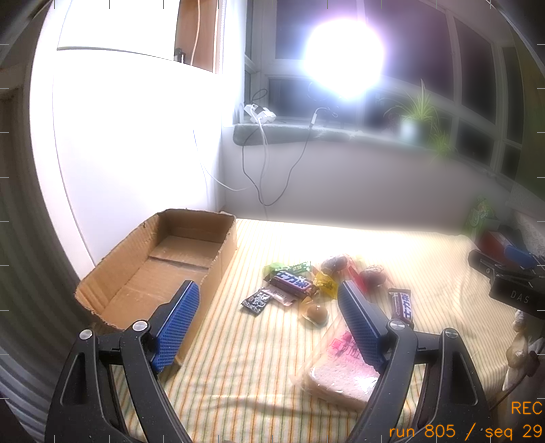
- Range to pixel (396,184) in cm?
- approx. 69 cm
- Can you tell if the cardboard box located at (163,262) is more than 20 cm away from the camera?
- yes
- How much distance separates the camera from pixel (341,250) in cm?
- approx. 34 cm
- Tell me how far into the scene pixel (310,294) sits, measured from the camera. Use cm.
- approx. 27 cm
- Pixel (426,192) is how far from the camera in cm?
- approx. 68 cm
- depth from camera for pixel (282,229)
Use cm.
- approx. 44 cm
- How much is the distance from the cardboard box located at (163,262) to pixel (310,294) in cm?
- approx. 25 cm
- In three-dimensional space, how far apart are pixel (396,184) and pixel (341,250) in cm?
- approx. 55 cm
